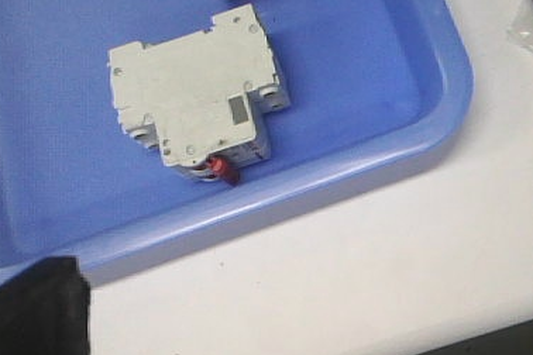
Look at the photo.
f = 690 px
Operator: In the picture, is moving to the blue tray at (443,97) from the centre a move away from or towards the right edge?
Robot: Towards
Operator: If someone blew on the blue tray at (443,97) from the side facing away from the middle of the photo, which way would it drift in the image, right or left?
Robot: Left
